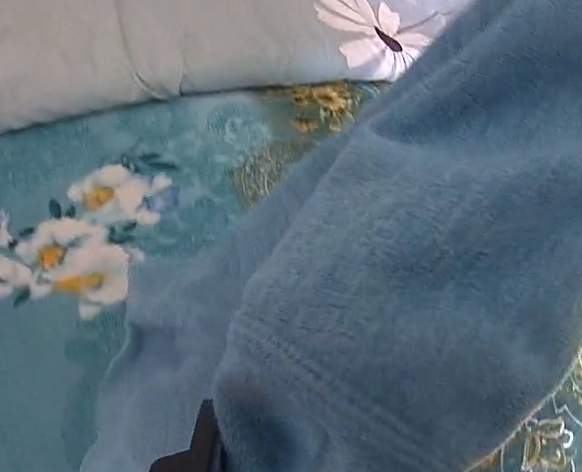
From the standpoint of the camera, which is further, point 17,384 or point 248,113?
point 248,113

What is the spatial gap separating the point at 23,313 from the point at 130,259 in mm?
105

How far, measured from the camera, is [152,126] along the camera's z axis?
519mm

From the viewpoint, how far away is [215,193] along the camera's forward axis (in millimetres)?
488

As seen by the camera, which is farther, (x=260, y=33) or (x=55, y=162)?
(x=260, y=33)

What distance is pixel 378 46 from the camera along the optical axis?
65.1cm

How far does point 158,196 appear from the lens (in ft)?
1.537

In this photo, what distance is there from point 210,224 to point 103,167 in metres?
0.125

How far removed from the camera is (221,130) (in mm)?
543

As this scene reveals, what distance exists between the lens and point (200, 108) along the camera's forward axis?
554mm

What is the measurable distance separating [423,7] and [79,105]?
0.570 metres

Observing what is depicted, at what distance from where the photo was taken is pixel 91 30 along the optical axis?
495 millimetres

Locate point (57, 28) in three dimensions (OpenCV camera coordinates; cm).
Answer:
(-25.4, -23.8, 48.2)

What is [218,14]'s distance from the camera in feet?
1.905

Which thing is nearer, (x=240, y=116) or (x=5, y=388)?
(x=5, y=388)

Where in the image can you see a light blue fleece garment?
[521,216]

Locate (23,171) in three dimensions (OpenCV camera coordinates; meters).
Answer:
(-0.260, -0.068, 0.440)

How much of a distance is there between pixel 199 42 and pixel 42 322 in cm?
35.8
